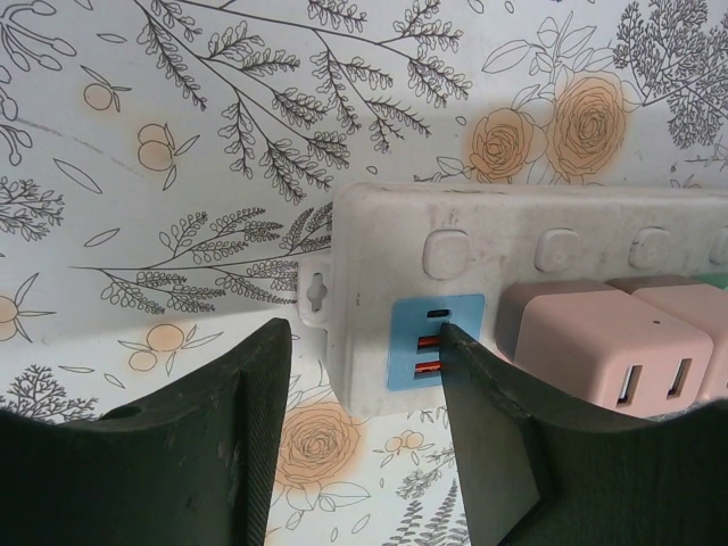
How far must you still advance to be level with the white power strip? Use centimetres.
1.1 cm
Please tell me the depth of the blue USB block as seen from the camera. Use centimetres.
14.3 cm
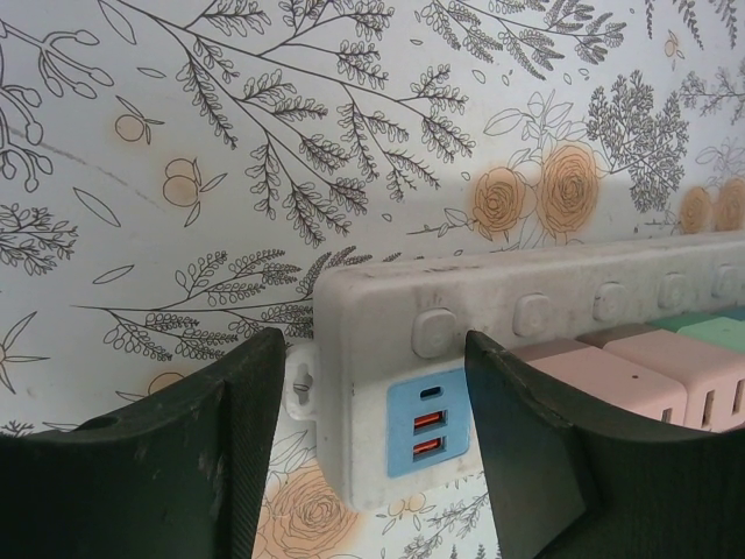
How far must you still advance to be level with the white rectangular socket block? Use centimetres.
1.8 cm
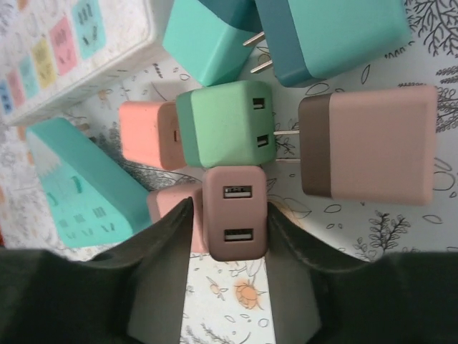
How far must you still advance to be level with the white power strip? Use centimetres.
11.6 cm
